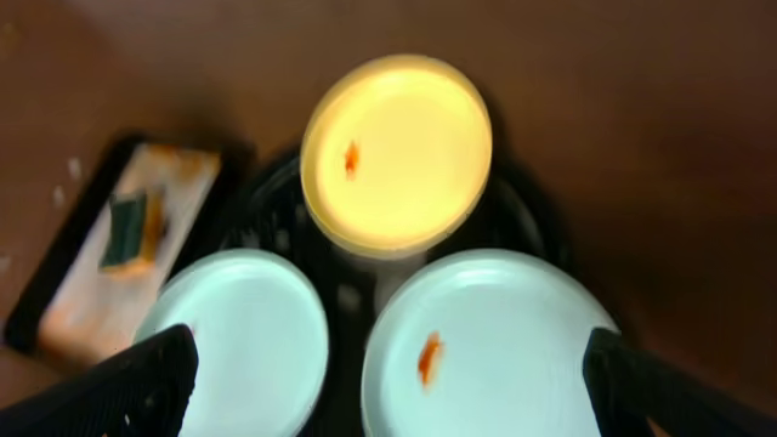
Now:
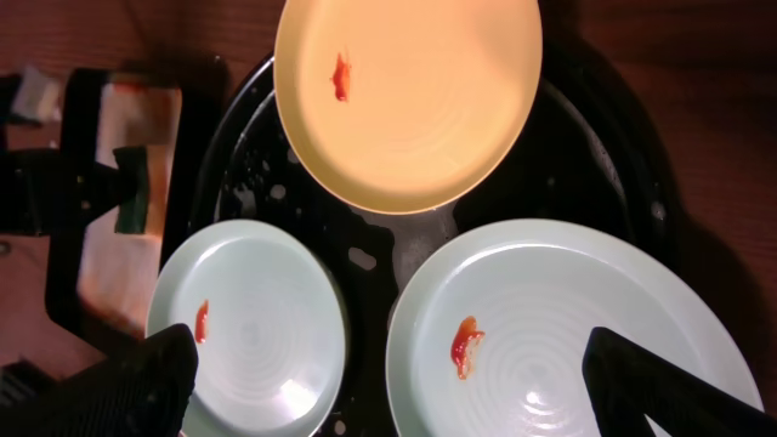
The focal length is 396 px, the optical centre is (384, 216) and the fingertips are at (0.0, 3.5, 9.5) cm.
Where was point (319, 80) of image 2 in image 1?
[335, 155]
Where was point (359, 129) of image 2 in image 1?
[360, 191]
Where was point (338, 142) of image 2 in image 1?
[341, 199]
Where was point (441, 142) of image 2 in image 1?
[420, 206]
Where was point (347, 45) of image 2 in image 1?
[361, 136]
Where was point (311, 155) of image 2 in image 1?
[319, 206]
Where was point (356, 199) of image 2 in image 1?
[351, 238]
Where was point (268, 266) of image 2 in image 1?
[265, 293]
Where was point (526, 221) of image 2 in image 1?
[484, 252]
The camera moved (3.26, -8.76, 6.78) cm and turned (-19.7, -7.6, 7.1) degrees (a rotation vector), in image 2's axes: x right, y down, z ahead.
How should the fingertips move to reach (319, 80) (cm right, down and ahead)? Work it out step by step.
Match in image 1: (335, 155)
Lens distortion: small
Corrected for the turn = (335, 155) rotated by (19.7, 7.6, -7.1) degrees = (368, 7)
Parallax in y = 7 − 80 = -73 px
Pixels from centre = 7 − 216 = -209 px
Depth = (focal length × move down − pixels from centre × move ahead) / parallax = (396 × (-8.76) − (-209) × 6.78) / (-73) = (-3468.96 − (-1417.02)) / (-73) = -2051.94 / (-73) = 28.1 cm
Right of the camera = (x − centre x) × depth / focal length = (319 − 384) × 28.1 / 396 = -4.6 cm
Down from the camera = (y − centre y) × depth / focal length = (80 − 216) × 28.1 / 396 = -9.7 cm
Offset = (right, down, depth) − fingertips = (-4.6, -9.7, 28.1) − (0.0, 3.5, 9.5) = (-4.6, -13.2, 18.6) cm
Would closing now pinch that exact spot? no
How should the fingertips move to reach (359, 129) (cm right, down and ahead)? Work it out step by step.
Match in image 1: (360, 191)
Lens distortion: small
Corrected for the turn = (360, 191) rotated by (19.7, 7.6, -7.1) degrees = (401, 46)
Parallax in y = 46 − 129 = -83 px
Pixels from centre = 46 − 216 = -170 px
Depth = (focal length × move down − pixels from centre × move ahead) / parallax = (396 × (-8.76) − (-170) × 6.78) / (-83) = (-3468.96 − (-1152.6)) / (-83) = -2316.36 / (-83) = 27.9 cm
Right of the camera = (x − centre x) × depth / focal length = (359 − 384) × 27.9 / 396 = -1.8 cm
Down from the camera = (y − centre y) × depth / focal length = (129 − 216) × 27.9 / 396 = -6.1 cm
Offset = (right, down, depth) − fingertips = (-1.8, -6.1, 27.9) − (0.0, 3.5, 9.5) = (-1.8, -9.6, 18.4) cm
Would closing now pinch that exact spot? no
